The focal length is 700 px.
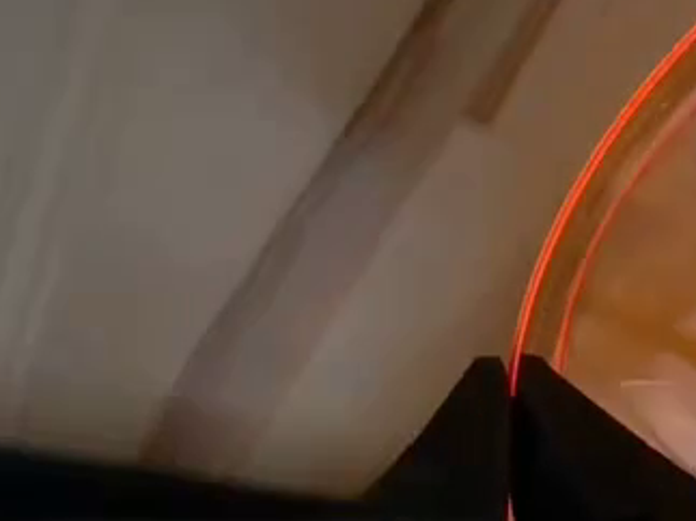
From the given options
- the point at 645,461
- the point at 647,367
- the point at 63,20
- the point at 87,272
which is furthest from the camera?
the point at 647,367

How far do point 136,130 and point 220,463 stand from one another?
0.072m

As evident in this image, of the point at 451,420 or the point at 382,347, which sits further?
the point at 382,347

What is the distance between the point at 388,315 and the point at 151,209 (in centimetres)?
4.2

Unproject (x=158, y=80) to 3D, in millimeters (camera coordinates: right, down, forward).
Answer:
(-24, -23, 93)

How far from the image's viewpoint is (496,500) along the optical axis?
62 mm

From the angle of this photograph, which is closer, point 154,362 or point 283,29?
point 283,29

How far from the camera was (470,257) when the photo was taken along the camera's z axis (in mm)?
116

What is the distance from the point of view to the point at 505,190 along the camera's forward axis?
10.9 cm

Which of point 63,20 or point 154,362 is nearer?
point 63,20

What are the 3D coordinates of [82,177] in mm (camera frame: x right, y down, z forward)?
(-36, -11, 101)

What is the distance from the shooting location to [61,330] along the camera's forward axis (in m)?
0.118

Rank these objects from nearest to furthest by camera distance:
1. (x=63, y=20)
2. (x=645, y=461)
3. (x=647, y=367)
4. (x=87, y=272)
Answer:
(x=645, y=461) → (x=63, y=20) → (x=87, y=272) → (x=647, y=367)

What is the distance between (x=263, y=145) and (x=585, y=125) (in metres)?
0.048

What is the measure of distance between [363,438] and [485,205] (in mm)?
57

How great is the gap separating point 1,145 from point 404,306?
0.206 ft

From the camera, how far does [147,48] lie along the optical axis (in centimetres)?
9.1

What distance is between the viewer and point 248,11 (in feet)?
0.292

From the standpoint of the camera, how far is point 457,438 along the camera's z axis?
75 mm

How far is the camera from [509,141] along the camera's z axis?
104 millimetres

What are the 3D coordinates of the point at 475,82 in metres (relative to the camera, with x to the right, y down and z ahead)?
(0.018, -0.025, 0.098)

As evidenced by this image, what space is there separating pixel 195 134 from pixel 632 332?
0.088m

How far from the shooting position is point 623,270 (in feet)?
0.397
